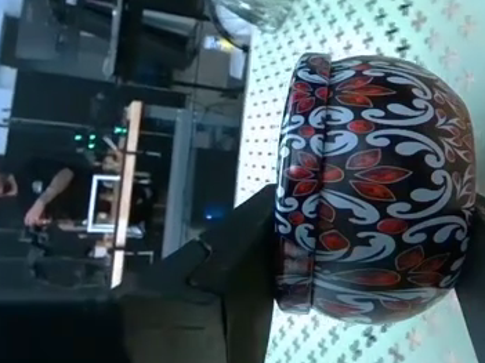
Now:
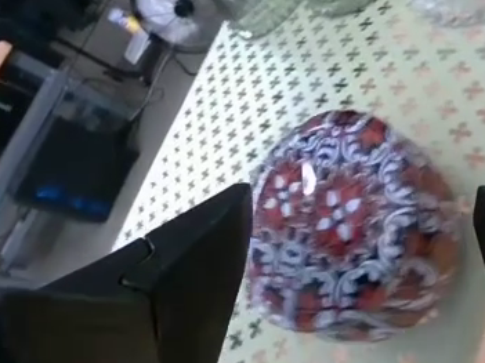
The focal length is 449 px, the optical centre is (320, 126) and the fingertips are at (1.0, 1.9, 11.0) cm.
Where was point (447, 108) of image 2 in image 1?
[433, 35]
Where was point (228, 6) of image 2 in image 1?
[249, 12]
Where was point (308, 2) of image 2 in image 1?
out of view
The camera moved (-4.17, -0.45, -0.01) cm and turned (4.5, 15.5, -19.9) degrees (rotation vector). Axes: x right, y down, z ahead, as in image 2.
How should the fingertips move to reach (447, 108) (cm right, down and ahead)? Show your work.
Same point in image 1: (433, 35)
Lens distortion: small
With the camera's turn undone = (433, 35) rotated by (-4.5, -15.5, 19.9) degrees = (328, 95)
Disparity in x = 328 - 447 = -119 px
Pixels from centre = 328 - 320 = 8 px
Depth = (focal length × move right - pixels from centre × move ahead) / disparity = (449 × (-4.17) - 8 × (-0.01)) / (-119) = (-1872.33 - (-0.08)) / (-119) = -1872.25 / (-119) = 15.7 cm
Right of the camera = (x - centre x) × depth / focal length = (447 - 320) × 15.7 / 449 = 4.4 cm
Down from the camera = (y - centre y) × depth / focal length = (108 - 126) × 15.7 / 449 = -0.6 cm
From the fingertips = (right, down, depth) - fingertips = (4.4, -0.6, 15.7) - (1.0, 1.9, 11.0) = (3.4, -2.5, 4.7) cm
Would the fingertips close on that exact spot? no
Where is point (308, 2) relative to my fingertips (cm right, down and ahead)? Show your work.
Same point in image 1: out of view, so can't triangulate
Depth ≈ 23.7 cm
Right of the camera = (x - centre x) × depth / focal length = (308 - 320) × 23.7 / 449 = -0.6 cm
Down from the camera = (y - centre y) × depth / focal length = (2 - 126) × 23.7 / 449 = -6.5 cm
From the fingertips = (right, down, depth) - fingertips = (-0.6, -6.5, 23.7) - (1.0, 1.9, 11.0) = (-1.6, -8.4, 12.7) cm
Would the fingertips close on that exact spot? no
